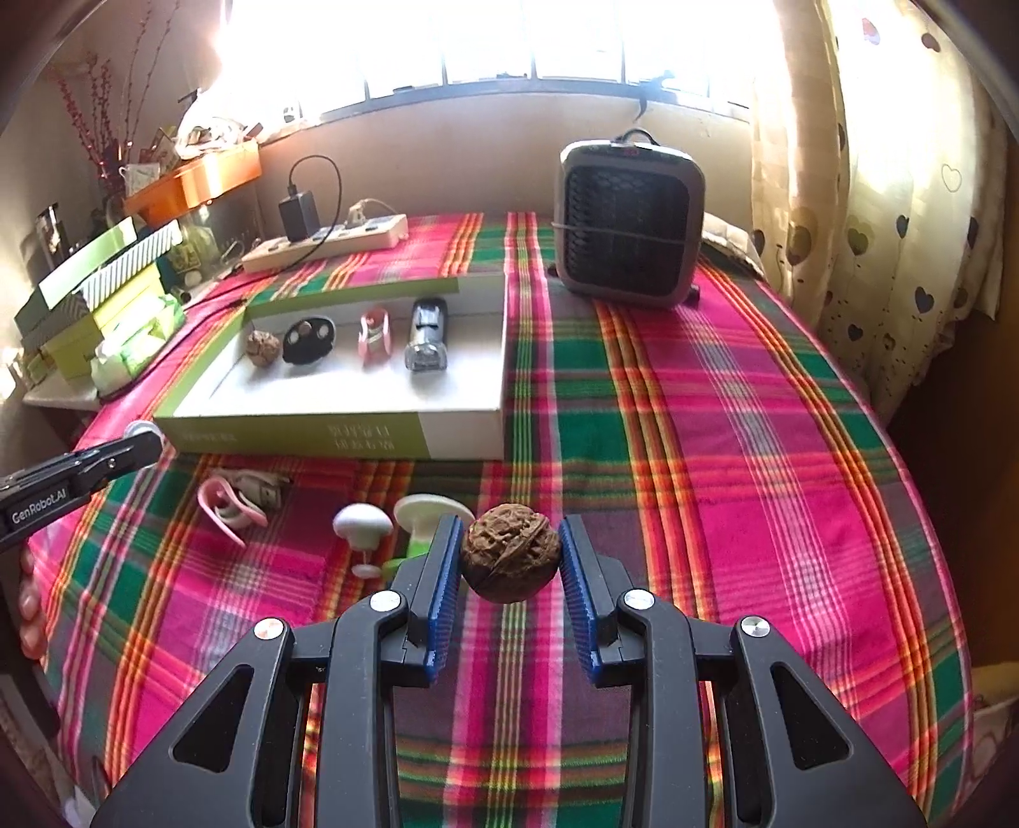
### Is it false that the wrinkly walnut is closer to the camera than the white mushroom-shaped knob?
no

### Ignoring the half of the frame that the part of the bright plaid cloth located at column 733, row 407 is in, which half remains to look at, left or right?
left

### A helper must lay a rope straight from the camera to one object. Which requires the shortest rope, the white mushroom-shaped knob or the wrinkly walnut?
the wrinkly walnut

